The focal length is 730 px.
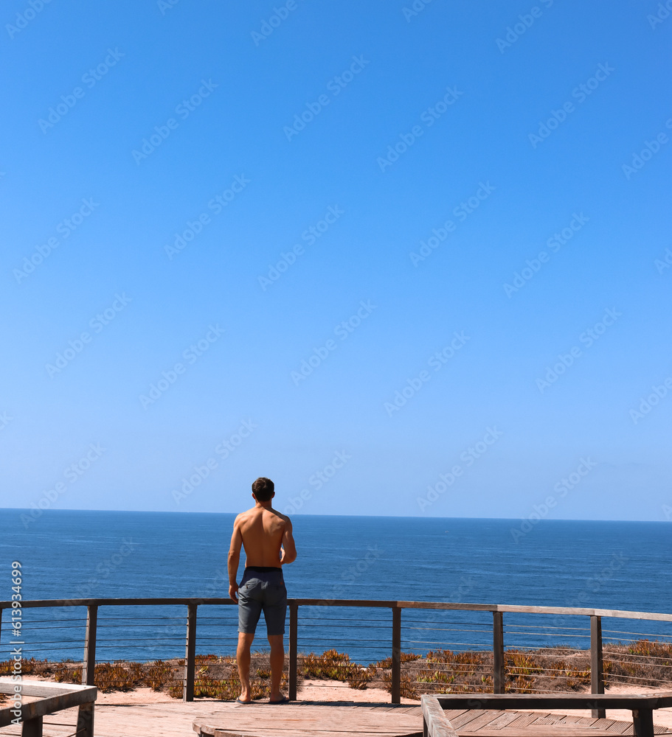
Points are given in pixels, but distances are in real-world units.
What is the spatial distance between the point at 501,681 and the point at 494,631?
0.47 metres

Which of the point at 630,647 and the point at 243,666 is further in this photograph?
the point at 630,647

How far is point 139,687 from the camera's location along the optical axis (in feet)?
27.9

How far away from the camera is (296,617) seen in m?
7.17

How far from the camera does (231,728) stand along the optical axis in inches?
201

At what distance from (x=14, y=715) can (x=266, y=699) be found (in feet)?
15.7

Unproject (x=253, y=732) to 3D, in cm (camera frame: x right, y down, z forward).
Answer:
(-57, 252, 504)

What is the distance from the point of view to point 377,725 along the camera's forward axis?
5.46 meters

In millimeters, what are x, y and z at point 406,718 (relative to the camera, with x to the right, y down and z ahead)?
(560, 2767, 5762)

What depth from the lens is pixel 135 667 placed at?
1338cm

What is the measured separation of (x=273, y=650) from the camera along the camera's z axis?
6344 millimetres

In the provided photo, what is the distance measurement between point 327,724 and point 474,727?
1.17 metres

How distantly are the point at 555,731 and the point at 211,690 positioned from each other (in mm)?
5936

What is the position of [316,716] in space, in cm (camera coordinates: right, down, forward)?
(-15, 273, 571)

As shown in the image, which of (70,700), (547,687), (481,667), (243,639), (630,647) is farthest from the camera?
(630,647)

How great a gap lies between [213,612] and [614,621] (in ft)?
108

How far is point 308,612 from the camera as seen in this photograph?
209 feet

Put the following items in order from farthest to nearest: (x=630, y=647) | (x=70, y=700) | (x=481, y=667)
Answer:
(x=630, y=647)
(x=481, y=667)
(x=70, y=700)

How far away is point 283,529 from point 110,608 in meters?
64.7

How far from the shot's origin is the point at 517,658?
15023 millimetres

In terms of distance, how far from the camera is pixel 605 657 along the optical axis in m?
14.6

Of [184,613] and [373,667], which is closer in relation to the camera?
[373,667]

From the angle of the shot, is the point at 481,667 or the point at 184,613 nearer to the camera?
the point at 481,667
